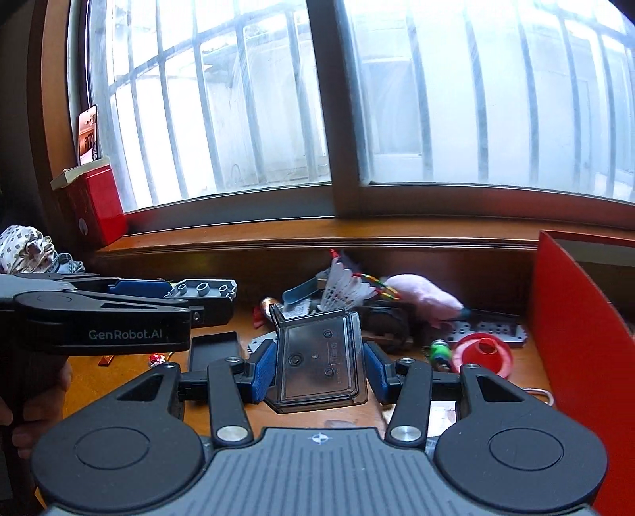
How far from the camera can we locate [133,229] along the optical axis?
2.127 feet

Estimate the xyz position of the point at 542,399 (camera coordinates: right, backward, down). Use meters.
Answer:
(0.218, -0.211, 0.121)

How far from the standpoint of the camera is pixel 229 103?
1.813ft

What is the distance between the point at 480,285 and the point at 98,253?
0.752 meters

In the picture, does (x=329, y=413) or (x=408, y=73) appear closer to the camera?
(x=329, y=413)

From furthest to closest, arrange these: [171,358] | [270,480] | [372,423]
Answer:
1. [171,358]
2. [372,423]
3. [270,480]

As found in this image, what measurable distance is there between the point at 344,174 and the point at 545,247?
304 mm

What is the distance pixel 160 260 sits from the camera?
0.475 m

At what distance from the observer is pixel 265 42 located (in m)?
0.467

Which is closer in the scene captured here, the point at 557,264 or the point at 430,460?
the point at 430,460

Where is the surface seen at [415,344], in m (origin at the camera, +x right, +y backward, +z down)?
(0.108, -0.322, 0.078)

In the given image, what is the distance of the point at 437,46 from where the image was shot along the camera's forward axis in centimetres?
39.9

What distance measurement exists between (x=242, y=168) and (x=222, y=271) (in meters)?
0.295

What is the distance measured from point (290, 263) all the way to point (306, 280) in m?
0.032

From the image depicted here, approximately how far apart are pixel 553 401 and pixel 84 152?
101.6 centimetres

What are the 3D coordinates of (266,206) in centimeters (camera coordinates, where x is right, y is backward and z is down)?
(-10.2, -53.2, -12.9)

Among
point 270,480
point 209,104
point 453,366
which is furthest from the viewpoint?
point 209,104

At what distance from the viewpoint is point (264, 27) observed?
17.60 inches

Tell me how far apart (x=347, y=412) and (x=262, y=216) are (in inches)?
15.63

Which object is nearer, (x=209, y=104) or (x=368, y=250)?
(x=368, y=250)

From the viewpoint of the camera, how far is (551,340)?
240mm

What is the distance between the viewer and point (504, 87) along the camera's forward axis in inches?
15.73

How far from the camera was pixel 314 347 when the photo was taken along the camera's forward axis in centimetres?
13.7
